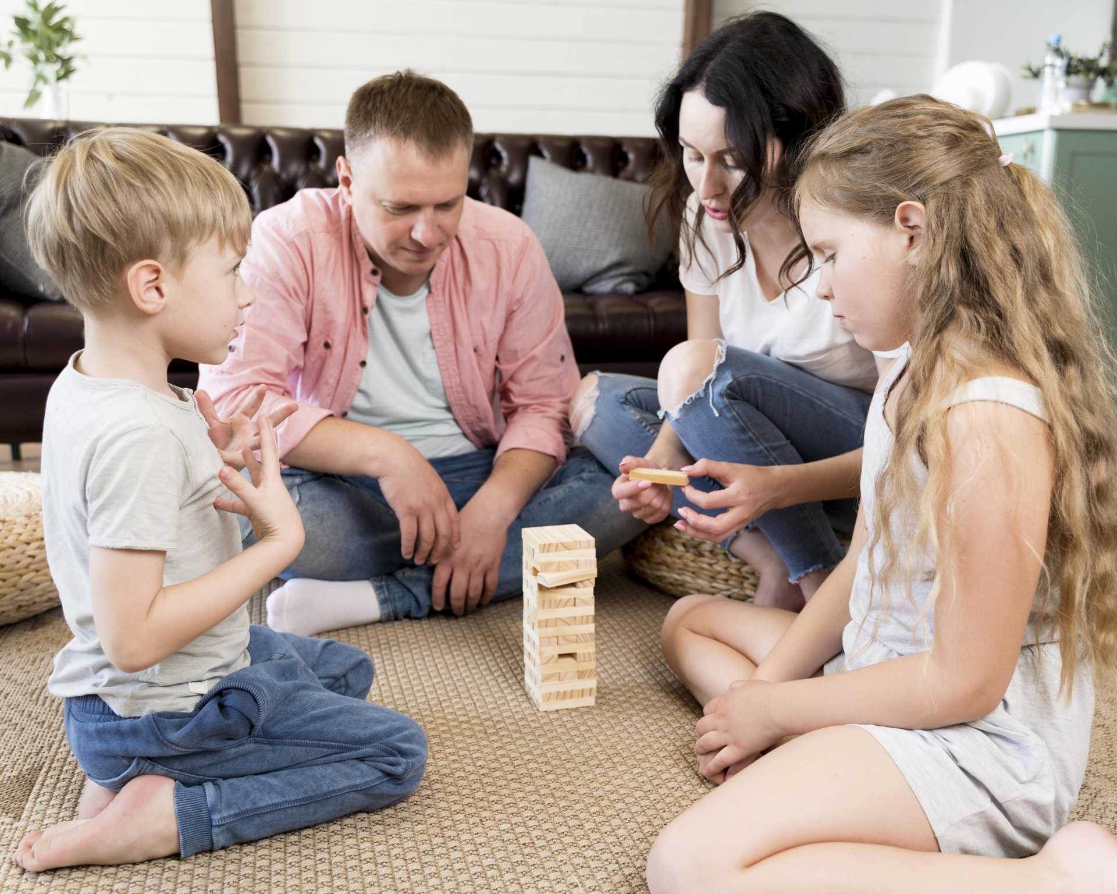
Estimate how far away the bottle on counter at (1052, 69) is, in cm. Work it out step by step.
Opposite edges: (1059, 35), (1048, 114)
True size: about 23.1 cm
Size in pixels = sqrt((1059 - 1048)^2 + (114 - 35)^2) = 80 px
Focal length: about 1030 px
Distance from the camera = focal length * true size / size in pixels = 1030 * 23.1 / 80 = 297.4 cm
